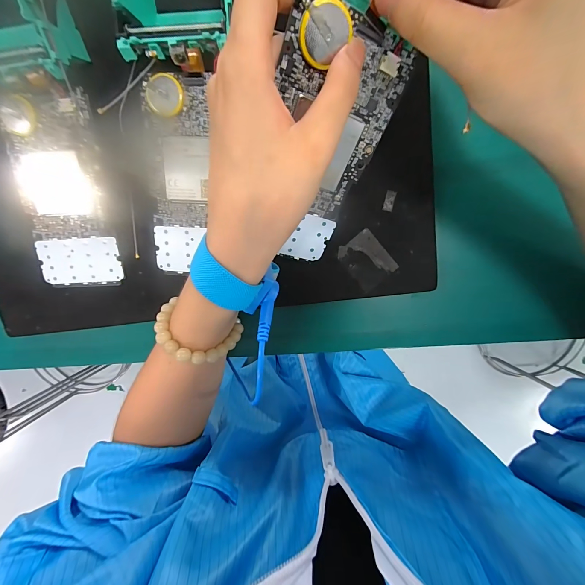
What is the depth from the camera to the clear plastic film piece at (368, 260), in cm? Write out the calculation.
Opposite edges: (350, 240), (383, 280)
Actual span across the line of sight ~ 4.0 cm
Apparent span = sqrt((383 - 350)**2 + (280 - 240)**2) = 52 px
Focal length ~ 280 px
Depth = focal length * actual span / apparent span = 280 * 4.0 / 52 = 21.5 cm
